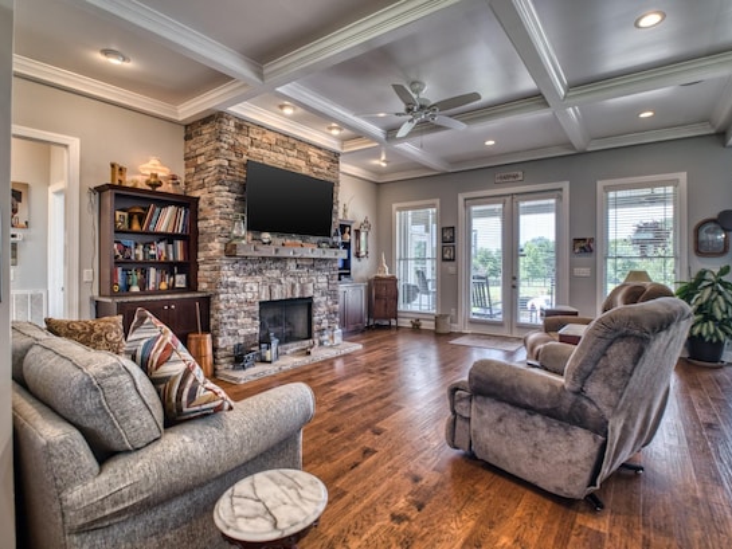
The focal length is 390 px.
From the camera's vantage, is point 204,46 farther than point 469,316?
No

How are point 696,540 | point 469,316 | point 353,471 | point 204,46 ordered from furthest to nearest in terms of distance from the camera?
1. point 469,316
2. point 204,46
3. point 353,471
4. point 696,540

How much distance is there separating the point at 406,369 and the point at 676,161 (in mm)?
4541

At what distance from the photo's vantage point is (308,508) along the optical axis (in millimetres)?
1106

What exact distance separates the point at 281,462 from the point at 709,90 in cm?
525

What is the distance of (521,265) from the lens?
6.29 m

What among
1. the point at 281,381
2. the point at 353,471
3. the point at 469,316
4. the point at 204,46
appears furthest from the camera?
the point at 469,316

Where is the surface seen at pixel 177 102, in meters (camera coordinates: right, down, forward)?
(-2.07, -1.90, 4.35)

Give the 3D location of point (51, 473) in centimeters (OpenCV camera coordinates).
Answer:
(-90, 57, 114)

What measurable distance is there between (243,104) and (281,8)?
1.79 metres

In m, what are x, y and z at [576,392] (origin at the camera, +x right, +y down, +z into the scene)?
(1.03, 0.58, 1.87)

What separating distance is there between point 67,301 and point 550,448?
4367mm

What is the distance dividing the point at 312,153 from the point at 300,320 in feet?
7.68

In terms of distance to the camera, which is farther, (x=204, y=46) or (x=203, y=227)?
(x=203, y=227)

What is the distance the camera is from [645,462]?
238 cm

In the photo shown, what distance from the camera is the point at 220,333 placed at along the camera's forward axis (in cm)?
438

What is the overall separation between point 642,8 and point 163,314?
4.85 m

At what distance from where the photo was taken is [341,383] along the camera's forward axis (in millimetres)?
3984

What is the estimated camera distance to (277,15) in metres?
2.83

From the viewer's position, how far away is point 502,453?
2.18 m

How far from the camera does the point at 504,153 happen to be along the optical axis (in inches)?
247

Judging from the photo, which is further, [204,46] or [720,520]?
[204,46]

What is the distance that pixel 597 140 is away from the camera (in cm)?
548
